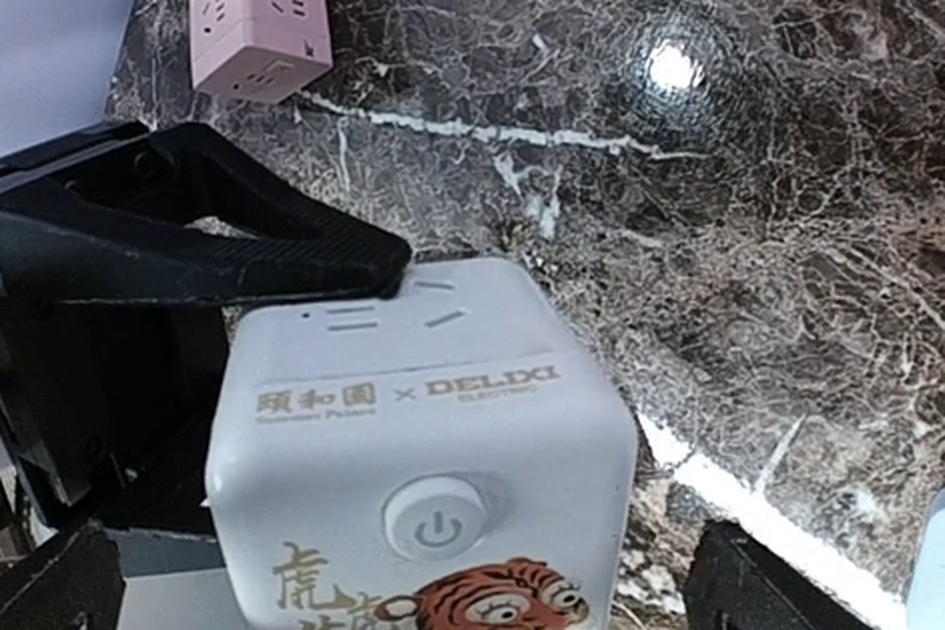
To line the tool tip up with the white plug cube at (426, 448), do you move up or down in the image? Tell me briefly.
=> Up, toward the white plug cube at (426, 448).
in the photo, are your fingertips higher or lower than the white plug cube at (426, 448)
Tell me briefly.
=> In the photo, the fingertips appear lower than the white plug cube at (426, 448).
